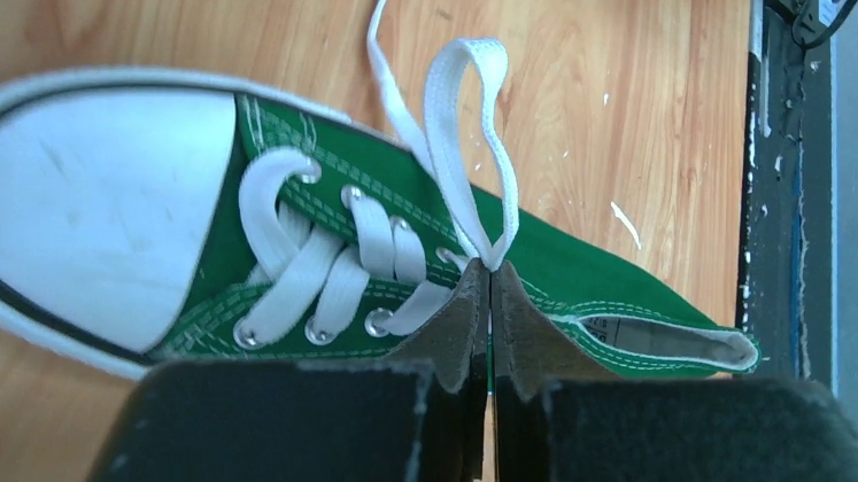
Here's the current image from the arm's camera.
How close are the fingertips to the sneaker, distance-wise in centimetres? Tell me briefly.
Answer:
Around 7.2 centimetres, I'd say.
